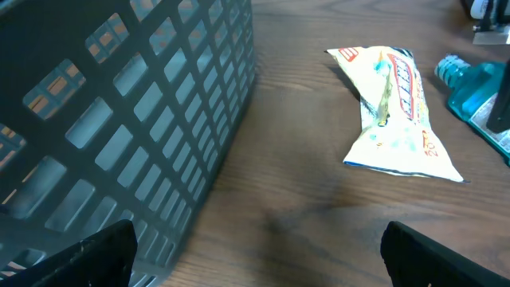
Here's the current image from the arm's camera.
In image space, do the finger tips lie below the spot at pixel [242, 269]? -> No
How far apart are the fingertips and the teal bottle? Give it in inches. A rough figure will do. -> 14 inches
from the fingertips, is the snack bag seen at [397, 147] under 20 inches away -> Yes
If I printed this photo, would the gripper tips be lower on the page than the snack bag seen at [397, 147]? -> Yes
